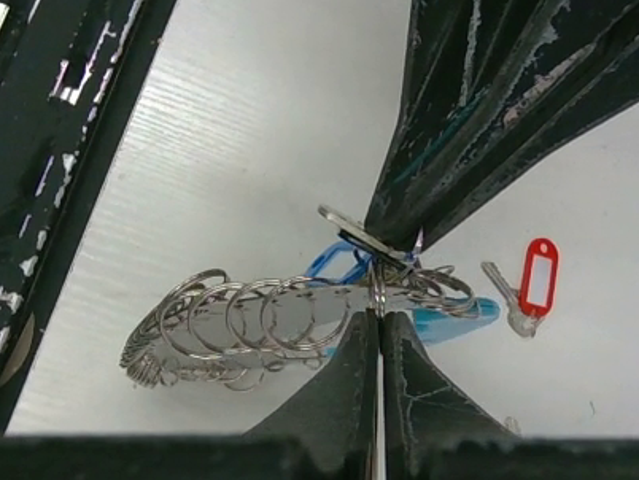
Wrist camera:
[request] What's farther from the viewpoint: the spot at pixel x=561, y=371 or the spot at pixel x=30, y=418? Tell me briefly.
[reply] The spot at pixel x=561, y=371 is more distant.
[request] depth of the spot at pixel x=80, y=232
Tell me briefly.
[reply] It's 295 millimetres away.
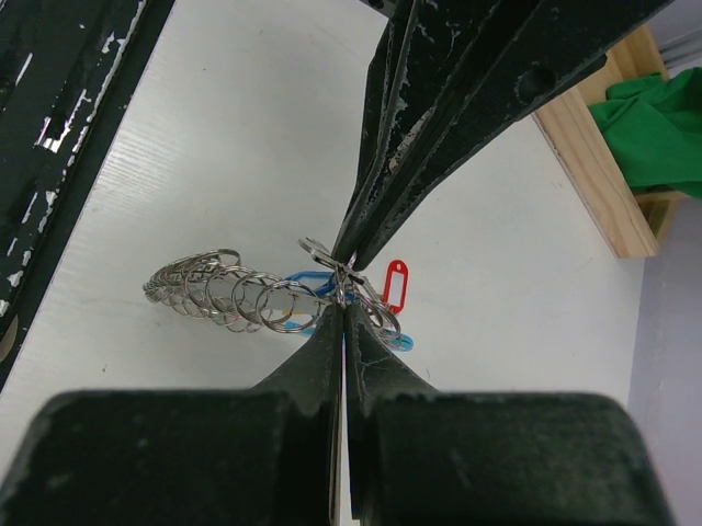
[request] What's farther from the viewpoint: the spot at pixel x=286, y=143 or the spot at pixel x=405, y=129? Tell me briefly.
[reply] The spot at pixel x=286, y=143 is more distant.
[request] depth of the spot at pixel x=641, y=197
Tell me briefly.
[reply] It's 608 millimetres away.
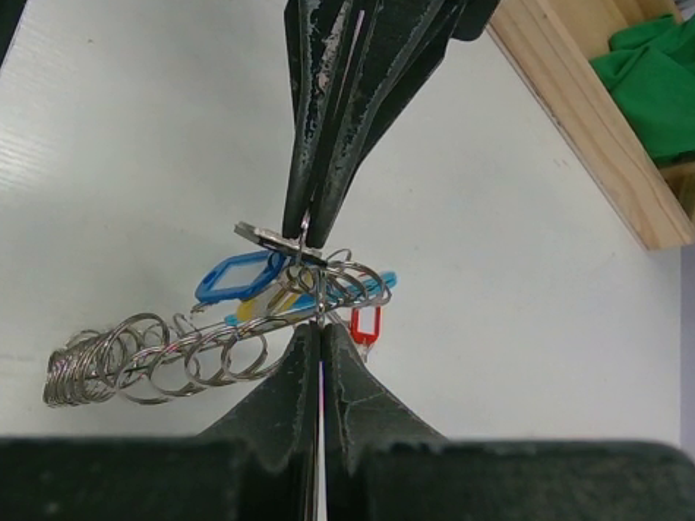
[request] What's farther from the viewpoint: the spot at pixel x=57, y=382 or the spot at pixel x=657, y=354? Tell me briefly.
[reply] The spot at pixel x=657, y=354 is more distant.
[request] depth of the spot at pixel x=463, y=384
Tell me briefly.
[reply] It's 431 millimetres away.
